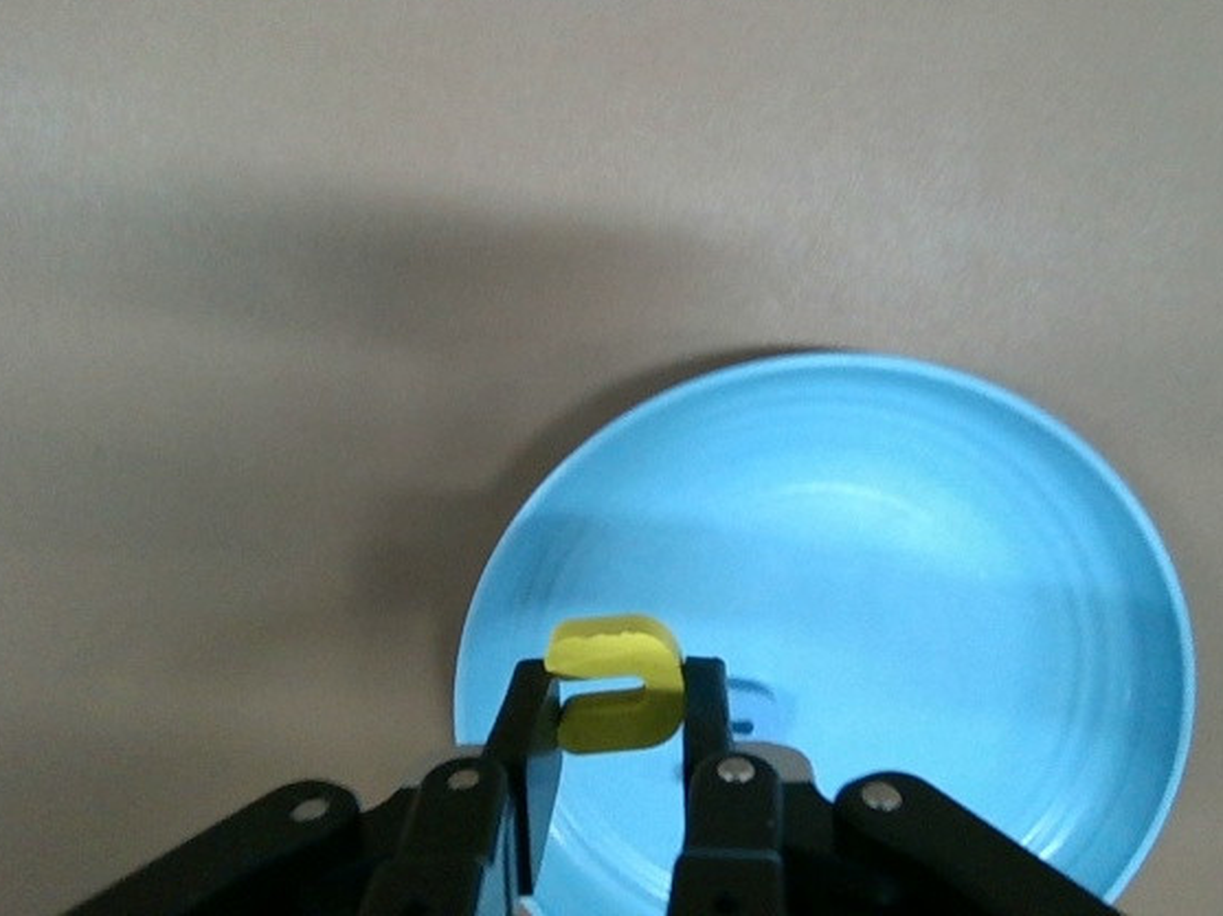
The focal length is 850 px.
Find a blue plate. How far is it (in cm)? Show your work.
Position in the image: (932, 591)
Edge pixels: (520, 510), (1193, 673)
Apparent size = √((1193 − 520)² + (673 − 510)²) = 692 px
Real size ≈ 18.0 cm
Distance = focal length × real size ÷ apparent size = 850 × 18.0 ÷ 692 = 22.1 cm
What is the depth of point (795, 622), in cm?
24.0
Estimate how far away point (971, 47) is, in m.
0.222
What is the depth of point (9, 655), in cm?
24.4
